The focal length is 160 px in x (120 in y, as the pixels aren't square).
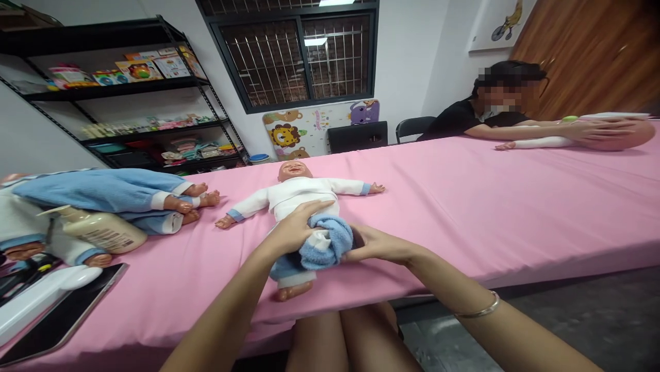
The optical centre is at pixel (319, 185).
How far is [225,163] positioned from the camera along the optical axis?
2.190 meters

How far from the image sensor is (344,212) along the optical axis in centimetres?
43.7

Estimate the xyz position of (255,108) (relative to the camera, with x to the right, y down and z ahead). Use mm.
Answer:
(-768, -1224, 1975)

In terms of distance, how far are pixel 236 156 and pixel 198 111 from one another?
0.793 meters

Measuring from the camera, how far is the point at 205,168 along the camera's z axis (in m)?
2.282

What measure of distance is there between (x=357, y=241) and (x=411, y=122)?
1539mm

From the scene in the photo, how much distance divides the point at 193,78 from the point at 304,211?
7.115 ft

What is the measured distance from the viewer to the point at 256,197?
47.4cm

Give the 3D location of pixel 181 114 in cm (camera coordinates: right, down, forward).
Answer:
(-162.8, -110.6, 194.8)

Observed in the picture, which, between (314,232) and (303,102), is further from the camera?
(303,102)

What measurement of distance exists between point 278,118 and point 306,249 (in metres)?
2.177

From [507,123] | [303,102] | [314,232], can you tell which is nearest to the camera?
[314,232]

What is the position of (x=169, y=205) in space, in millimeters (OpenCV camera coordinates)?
(-390, 70, 429)

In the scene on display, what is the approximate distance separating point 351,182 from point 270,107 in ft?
6.623

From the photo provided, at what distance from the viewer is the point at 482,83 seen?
857 mm

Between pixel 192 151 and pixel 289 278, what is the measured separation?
259.1 cm

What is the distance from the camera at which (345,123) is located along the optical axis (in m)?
2.244

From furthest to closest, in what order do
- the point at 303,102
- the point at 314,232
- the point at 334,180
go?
the point at 303,102, the point at 334,180, the point at 314,232

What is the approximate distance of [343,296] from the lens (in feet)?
0.858

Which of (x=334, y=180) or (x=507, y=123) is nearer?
(x=334, y=180)

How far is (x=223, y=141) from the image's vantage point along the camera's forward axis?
220.2cm

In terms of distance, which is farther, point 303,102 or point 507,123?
point 303,102

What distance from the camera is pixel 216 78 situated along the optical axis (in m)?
1.825
